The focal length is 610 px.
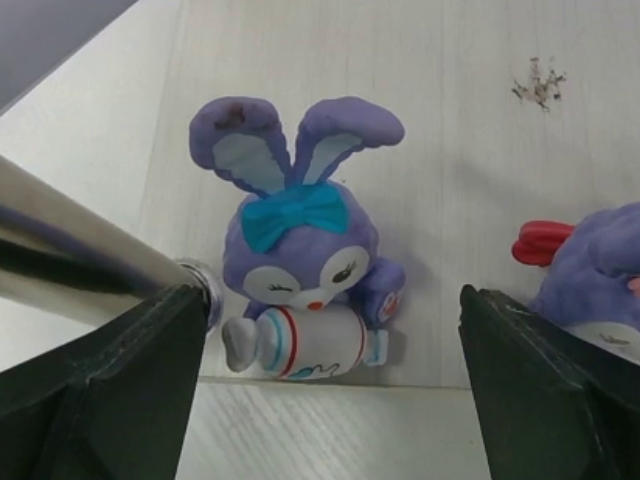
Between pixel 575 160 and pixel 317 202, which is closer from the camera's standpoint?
pixel 317 202

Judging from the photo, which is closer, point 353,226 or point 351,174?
point 353,226

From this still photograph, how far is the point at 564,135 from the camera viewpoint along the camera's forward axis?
0.174 m

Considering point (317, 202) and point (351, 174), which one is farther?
point (351, 174)

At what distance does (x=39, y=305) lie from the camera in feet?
0.440

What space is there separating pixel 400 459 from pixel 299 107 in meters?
0.128

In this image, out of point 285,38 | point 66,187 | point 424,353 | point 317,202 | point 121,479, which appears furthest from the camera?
point 66,187

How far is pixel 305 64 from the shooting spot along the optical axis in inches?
8.11

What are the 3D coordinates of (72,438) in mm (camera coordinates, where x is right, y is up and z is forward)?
(-32, -26, 82)

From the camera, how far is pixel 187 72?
219mm

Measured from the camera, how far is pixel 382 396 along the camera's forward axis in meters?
0.229

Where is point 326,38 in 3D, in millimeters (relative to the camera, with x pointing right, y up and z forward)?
(3, 70, 207)

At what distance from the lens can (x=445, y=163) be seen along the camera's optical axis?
18.1cm

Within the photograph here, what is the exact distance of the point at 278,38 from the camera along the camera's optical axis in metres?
0.213

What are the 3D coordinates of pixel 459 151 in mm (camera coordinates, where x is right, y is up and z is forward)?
(42, 27, 181)

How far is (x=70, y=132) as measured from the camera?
0.311m

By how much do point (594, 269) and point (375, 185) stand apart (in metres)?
0.084

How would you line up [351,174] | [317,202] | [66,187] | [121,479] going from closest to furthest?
[121,479]
[317,202]
[351,174]
[66,187]

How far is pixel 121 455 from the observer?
0.099 m

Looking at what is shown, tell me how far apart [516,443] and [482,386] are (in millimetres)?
25

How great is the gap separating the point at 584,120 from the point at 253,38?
116 millimetres

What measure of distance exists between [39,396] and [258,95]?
0.480 ft

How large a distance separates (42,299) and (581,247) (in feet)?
0.362
